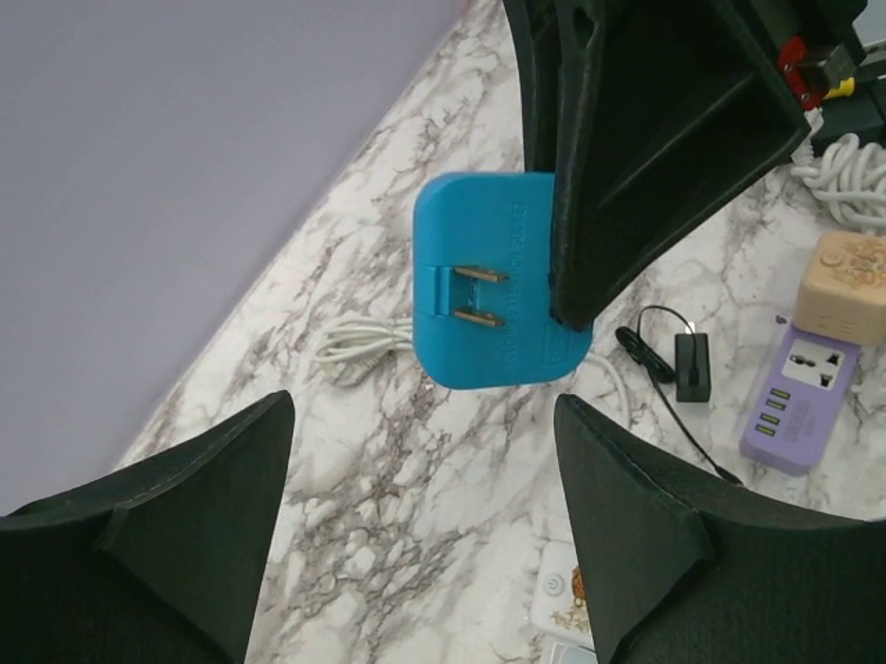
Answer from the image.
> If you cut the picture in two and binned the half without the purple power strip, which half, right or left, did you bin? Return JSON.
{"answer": "left"}
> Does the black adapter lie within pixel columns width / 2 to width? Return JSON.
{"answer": "yes"}
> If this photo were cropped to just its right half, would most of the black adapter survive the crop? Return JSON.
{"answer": "yes"}
